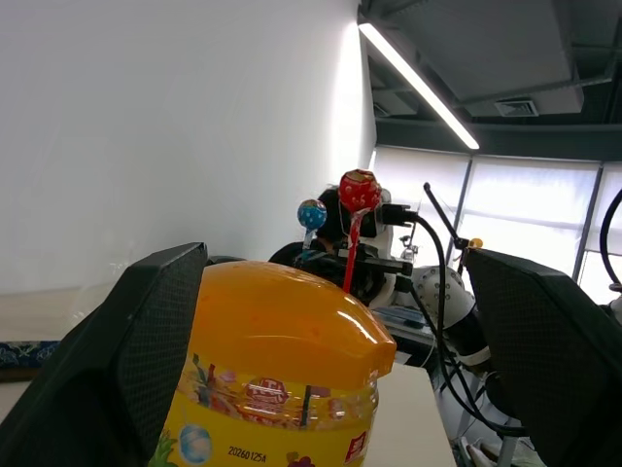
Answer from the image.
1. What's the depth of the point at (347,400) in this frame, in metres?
0.175
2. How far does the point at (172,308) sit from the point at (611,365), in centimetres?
7.6
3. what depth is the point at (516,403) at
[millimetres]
79
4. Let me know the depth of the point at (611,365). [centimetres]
5.7
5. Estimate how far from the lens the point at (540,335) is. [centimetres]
7.0
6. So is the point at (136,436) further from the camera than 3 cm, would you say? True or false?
True
